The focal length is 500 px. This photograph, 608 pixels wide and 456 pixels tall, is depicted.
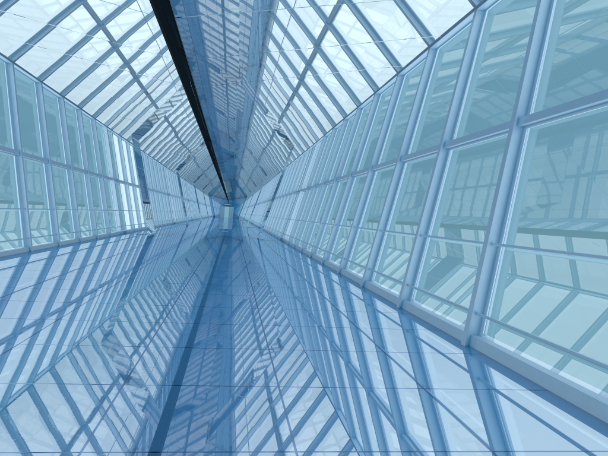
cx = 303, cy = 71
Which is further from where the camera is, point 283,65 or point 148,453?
point 283,65

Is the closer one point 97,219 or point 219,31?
point 219,31

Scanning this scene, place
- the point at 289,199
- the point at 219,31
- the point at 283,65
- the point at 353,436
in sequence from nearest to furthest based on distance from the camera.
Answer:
the point at 353,436, the point at 219,31, the point at 283,65, the point at 289,199

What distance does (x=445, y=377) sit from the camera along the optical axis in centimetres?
376

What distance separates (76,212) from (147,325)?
12236 mm

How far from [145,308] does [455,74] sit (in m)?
33.2

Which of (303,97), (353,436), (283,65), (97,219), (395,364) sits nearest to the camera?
(353,436)

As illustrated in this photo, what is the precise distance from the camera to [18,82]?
32726 mm

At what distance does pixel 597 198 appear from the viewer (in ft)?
128

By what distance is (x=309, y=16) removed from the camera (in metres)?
7.36

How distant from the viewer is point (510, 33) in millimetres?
41743

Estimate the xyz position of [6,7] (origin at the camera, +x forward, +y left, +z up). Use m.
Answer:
(8.09, 4.78, 1.03)

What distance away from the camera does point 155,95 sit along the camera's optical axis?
12168 millimetres

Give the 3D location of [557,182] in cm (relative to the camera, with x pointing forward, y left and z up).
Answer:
(3754, -1891, -831)

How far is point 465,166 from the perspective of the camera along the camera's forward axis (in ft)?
105

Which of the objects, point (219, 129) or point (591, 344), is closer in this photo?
point (219, 129)

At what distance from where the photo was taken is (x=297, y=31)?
7.96m

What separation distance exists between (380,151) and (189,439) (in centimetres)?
911

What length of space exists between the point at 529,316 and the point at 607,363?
8702mm

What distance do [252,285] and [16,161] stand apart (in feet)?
24.4

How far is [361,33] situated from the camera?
8.53m

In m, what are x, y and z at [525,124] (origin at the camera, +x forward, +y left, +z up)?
(5.36, -2.37, -0.57)

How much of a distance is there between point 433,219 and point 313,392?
5460 centimetres
